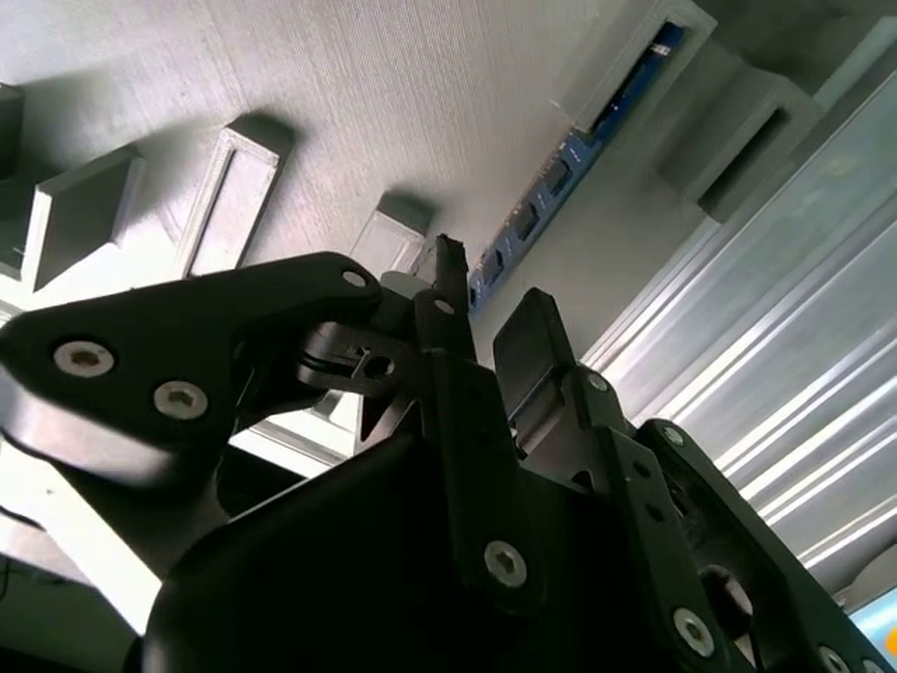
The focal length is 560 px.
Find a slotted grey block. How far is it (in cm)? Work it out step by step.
Pixel: (254, 146)
Endpoints: (200, 188), (263, 215)
Apparent span = sqrt((263 - 200)^2 + (215 - 188)^2) = 69 px
True span ≈ 1.9 cm
Depth = focal length * true span / apparent span = 560 * 1.9 / 69 = 15.4 cm
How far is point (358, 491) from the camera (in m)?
0.076
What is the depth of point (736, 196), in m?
0.143
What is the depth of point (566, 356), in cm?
13.2
